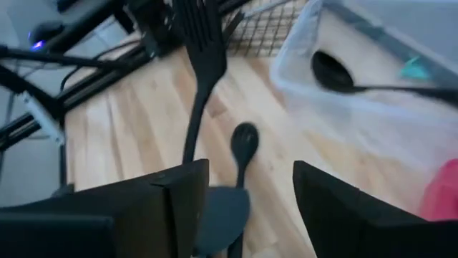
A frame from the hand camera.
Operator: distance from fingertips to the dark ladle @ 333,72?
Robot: 37.5 cm
